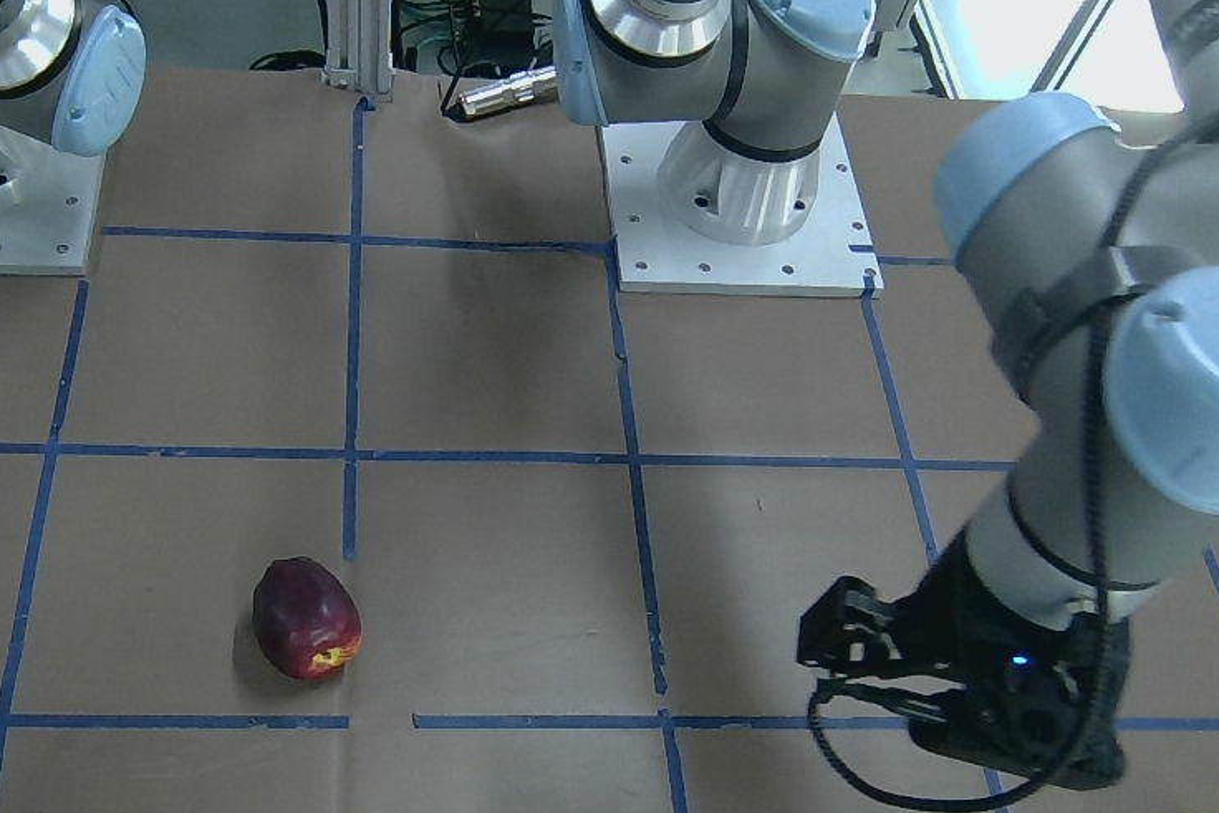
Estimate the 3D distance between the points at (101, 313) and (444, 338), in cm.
30.8
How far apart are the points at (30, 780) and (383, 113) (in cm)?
74.3
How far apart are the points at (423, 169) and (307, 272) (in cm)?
18.3
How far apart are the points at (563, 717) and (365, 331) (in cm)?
39.6
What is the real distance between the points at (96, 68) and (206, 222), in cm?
22.6
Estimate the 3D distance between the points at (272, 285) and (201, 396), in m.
0.136
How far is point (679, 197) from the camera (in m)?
1.097
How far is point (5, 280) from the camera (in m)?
1.042
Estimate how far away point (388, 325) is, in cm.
103.9
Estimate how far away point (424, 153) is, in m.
1.154
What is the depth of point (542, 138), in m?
1.163
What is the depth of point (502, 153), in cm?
114.8
